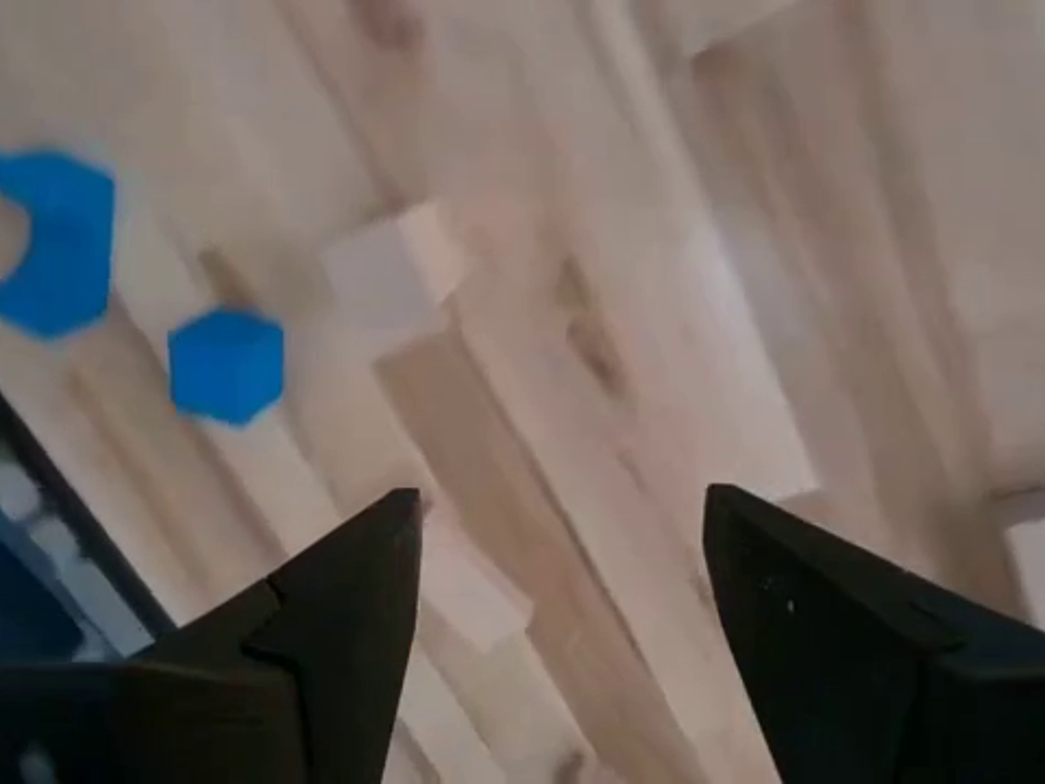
### Let's figure out how wide the blue cube located at x=225, y=362 is. Measure in m. Tell me briefly.
I'd estimate 0.040m.

### Now find how far the blue arch located at x=51, y=242 is from the plain wood block located at x=392, y=268. Measure in m. Tell me briefly.
Roughly 0.148m.

### Find which of the blue cube located at x=225, y=362 and the plain wood block located at x=392, y=268 lies farther from the camera. Tell me briefly.
Looks like the blue cube.

